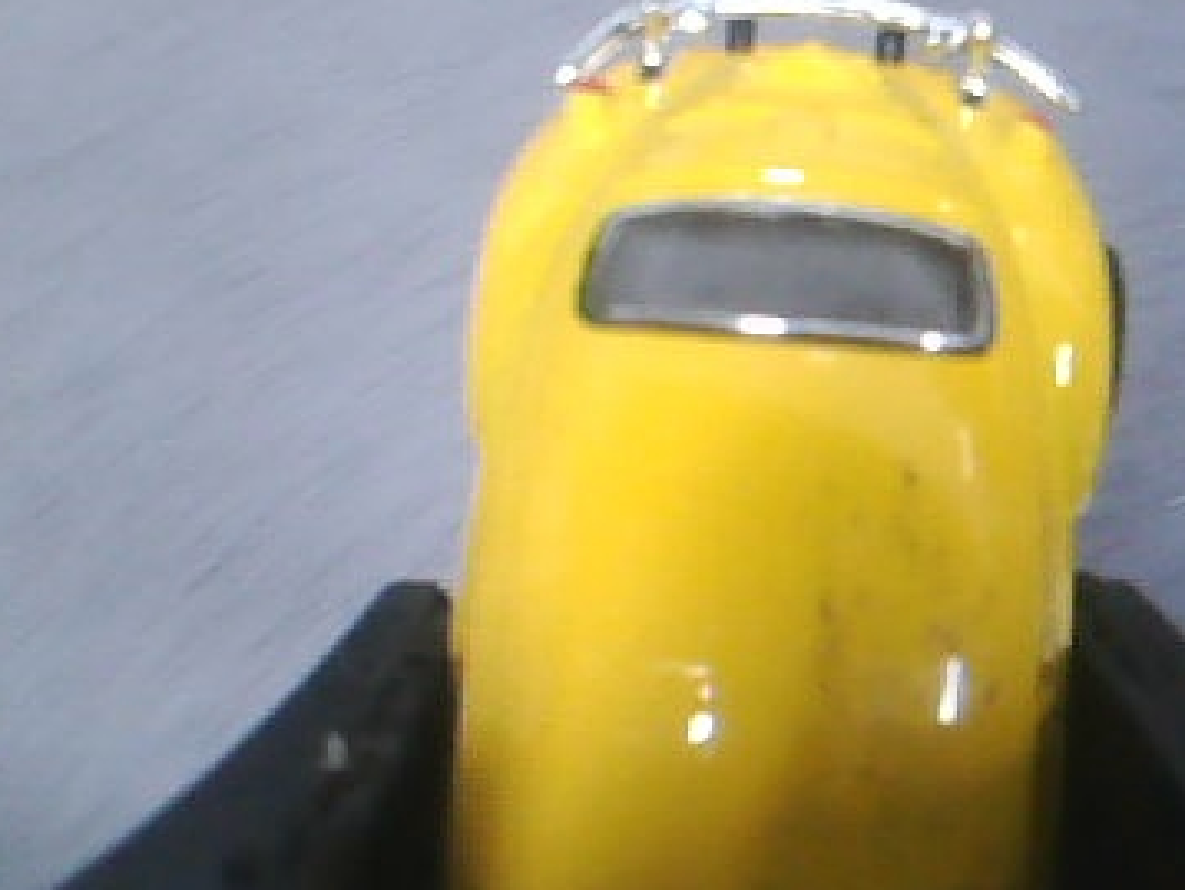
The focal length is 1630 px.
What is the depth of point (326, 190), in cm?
36.4
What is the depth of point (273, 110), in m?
0.377
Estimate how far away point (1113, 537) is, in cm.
28.2
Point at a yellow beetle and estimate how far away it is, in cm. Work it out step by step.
Location: (799, 296)
Endpoints: (465, 572), (1068, 621)
Size in the image = sqrt((1068 - 465)^2 + (621 - 572)^2) = 605 px
Physical size: about 3.6 cm
Depth = focal length * physical size / size in the image = 1630 * 3.6 / 605 = 9.7 cm
